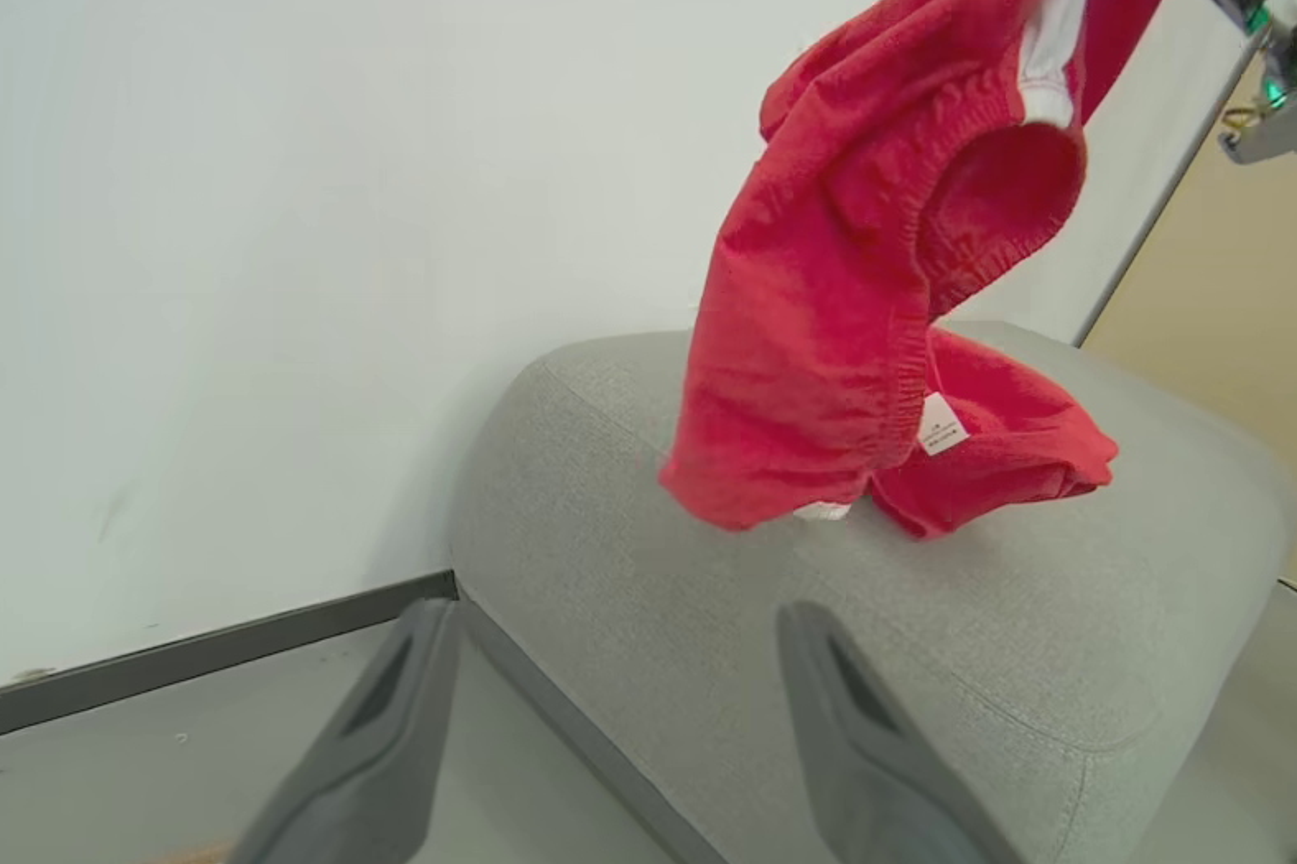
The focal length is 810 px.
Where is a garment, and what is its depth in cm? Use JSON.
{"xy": [917, 175], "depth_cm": 28.7}
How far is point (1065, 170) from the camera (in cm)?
29.4
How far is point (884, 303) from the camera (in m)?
0.314
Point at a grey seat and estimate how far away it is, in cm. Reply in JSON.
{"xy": [1055, 622], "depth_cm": 48.7}
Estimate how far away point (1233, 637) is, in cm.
66.4
